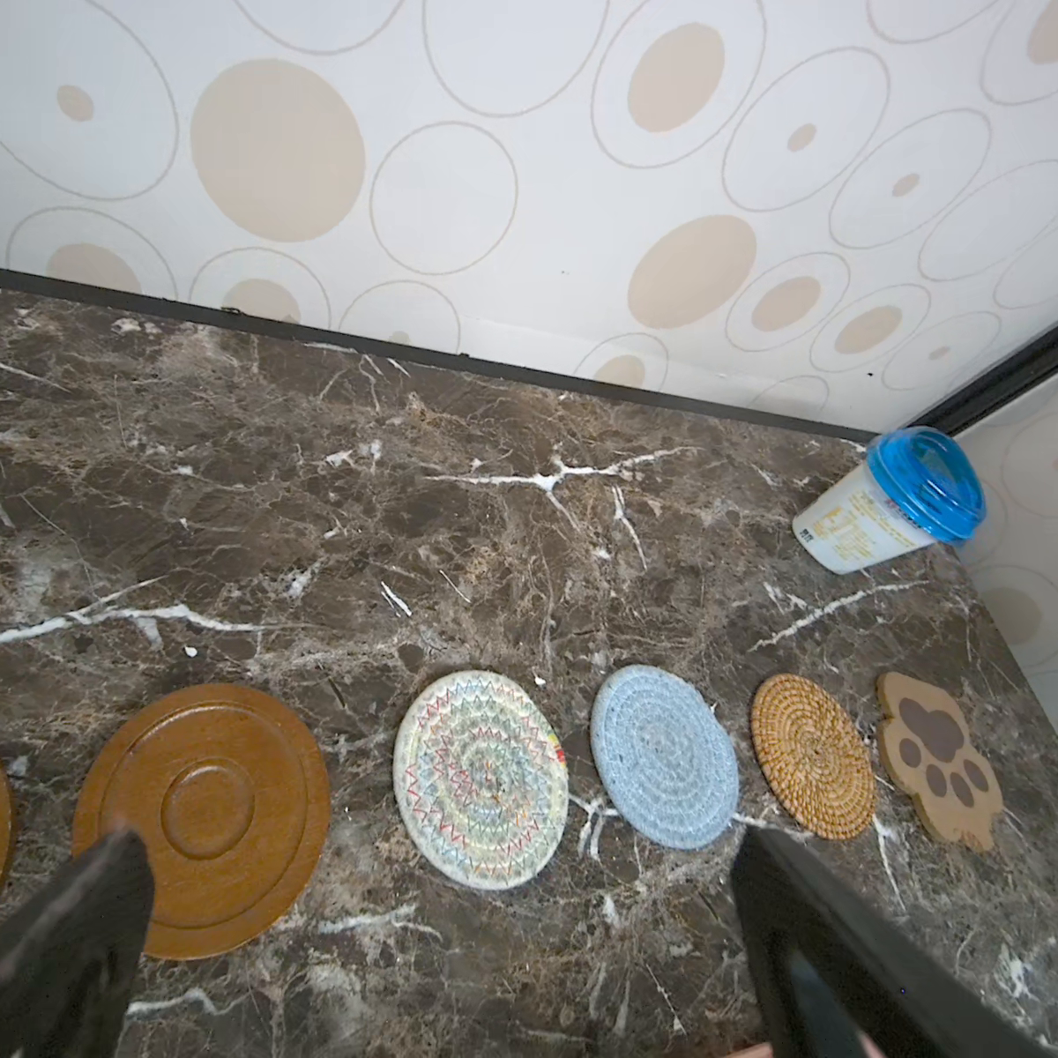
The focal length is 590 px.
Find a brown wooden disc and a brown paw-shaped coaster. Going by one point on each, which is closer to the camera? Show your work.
Brown wooden disc: at (207, 773), depth ≈ 28.0 cm
Brown paw-shaped coaster: at (936, 765), depth ≈ 45.9 cm
Depths: 28.0 < 45.9
Closer to the camera: brown wooden disc
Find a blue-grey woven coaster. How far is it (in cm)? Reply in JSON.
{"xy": [666, 758], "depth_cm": 37.6}
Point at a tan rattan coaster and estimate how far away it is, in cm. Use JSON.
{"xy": [813, 755], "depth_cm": 42.2}
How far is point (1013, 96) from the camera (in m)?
0.402
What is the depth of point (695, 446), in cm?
54.9
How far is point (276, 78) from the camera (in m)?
0.337
